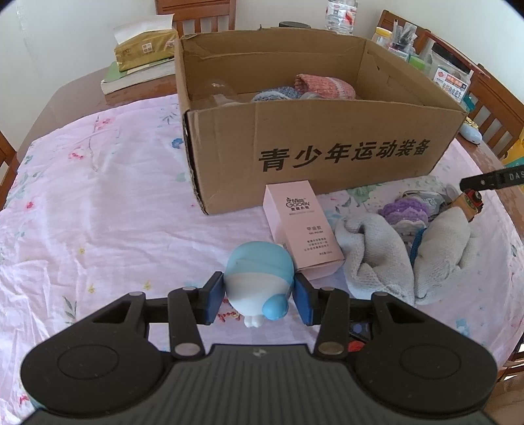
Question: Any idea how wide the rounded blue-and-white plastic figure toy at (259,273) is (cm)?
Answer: The estimated width of the rounded blue-and-white plastic figure toy at (259,273) is 3.8 centimeters.

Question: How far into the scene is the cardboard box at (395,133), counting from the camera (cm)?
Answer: In this image, the depth of the cardboard box at (395,133) is roughly 18.0 centimeters.

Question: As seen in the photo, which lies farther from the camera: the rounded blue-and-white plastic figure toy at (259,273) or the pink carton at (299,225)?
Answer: Given the rounded blue-and-white plastic figure toy at (259,273) and the pink carton at (299,225), the farther one from the lens is the pink carton.

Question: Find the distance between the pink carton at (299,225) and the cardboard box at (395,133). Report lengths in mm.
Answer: The distance from the pink carton at (299,225) to the cardboard box at (395,133) is 121 millimeters.

